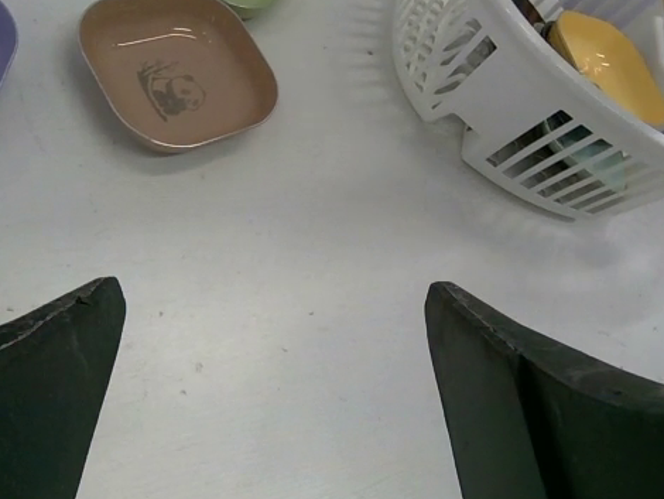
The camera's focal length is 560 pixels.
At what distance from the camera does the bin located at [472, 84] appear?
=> 49.3 cm.
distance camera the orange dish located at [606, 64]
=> 58.8 cm.
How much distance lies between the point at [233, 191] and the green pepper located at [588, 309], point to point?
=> No green pepper visible.
